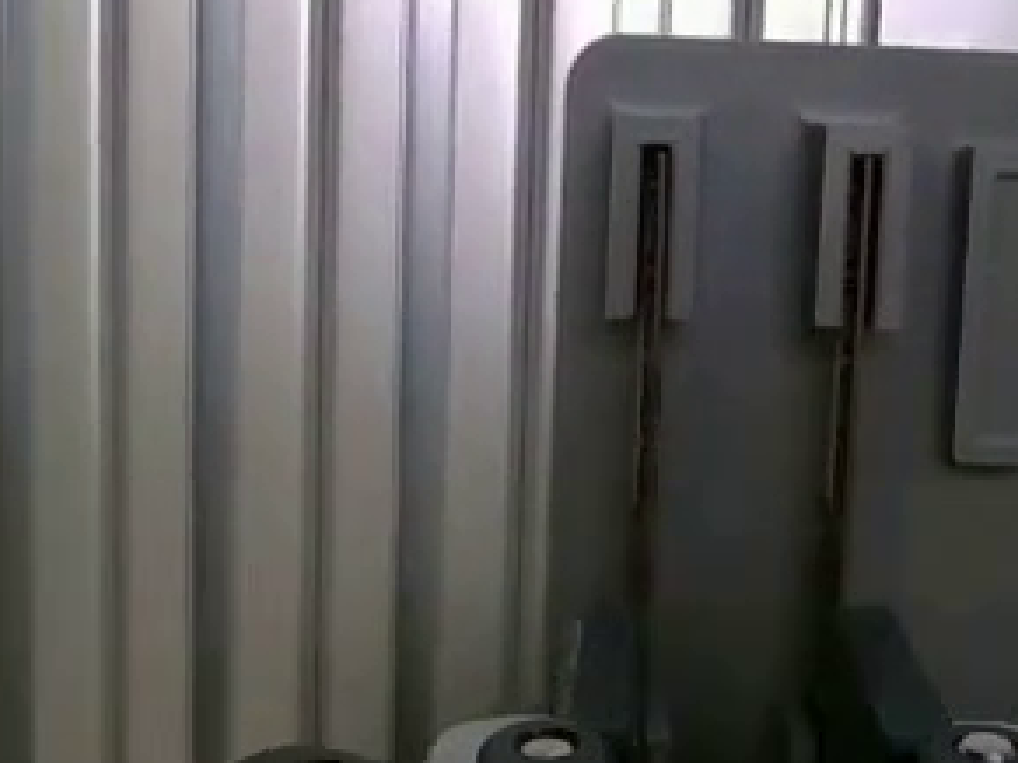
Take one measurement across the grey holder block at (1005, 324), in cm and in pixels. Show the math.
Physical size ≈ 5.9 cm
Opposite edges: (998, 468), (1016, 143)
Size in pixels = √((1016 - 998)² + (468 - 143)²) = 325 px
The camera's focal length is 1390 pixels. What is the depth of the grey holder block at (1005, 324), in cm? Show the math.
Depth = focal length · physical size / size in pixels = 1390 · 5.9 / 325 = 25.2 cm
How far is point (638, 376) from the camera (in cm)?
25.7
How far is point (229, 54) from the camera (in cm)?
26.2
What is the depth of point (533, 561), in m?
0.271
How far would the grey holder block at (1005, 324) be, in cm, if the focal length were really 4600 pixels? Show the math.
Depth = focal length · physical size / size in pixels = 4600 · 5.9 / 325 = 83.5 cm
